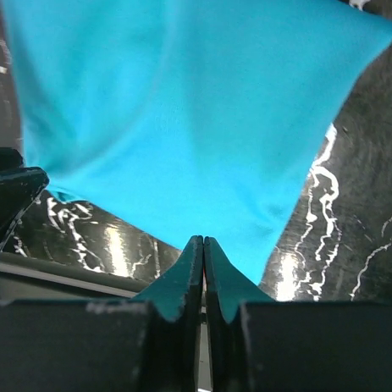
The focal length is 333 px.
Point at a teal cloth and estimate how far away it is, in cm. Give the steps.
Location: (187, 113)
Endpoints: (2, 14), (318, 150)
Size in the image = sqrt((318 - 2)^2 + (150 - 14)^2) = 344 px
Physical size: about 22.2 cm
Distance from the camera = focal length * physical size / size in the image = 333 * 22.2 / 344 = 21.5 cm
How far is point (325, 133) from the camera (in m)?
0.19
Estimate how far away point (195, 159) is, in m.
0.21
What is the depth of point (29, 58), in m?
0.22
